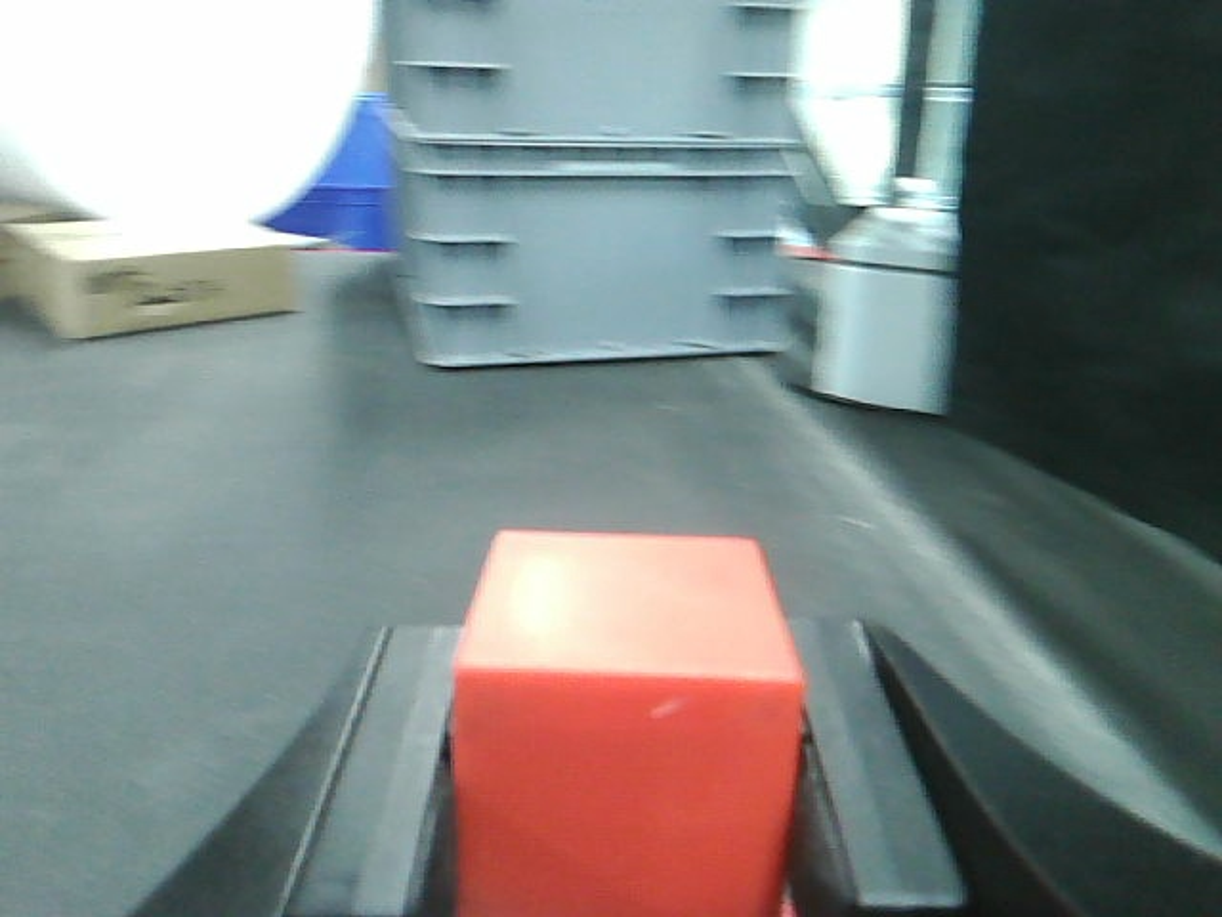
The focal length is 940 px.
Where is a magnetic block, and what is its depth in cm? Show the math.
Location: (627, 717)
Edge pixels: (451, 724), (802, 724)
Apparent span = 802 - 451 = 351 px
True span: about 3.3 cm
Depth = focal length * true span / apparent span = 940 * 3.3 / 351 = 8.8 cm
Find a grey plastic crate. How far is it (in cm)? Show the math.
Location: (592, 182)
Edge pixels: (596, 146), (596, 358)
Apparent span = 358 - 146 = 212 px
True span: about 21.4 cm
Depth = focal length * true span / apparent span = 940 * 21.4 / 212 = 94.9 cm
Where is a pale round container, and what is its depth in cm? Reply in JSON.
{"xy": [888, 316], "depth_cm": 87.7}
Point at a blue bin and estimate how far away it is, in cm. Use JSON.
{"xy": [354, 191], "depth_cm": 165.9}
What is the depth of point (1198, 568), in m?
0.64
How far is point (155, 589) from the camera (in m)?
0.57
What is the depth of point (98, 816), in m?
0.40
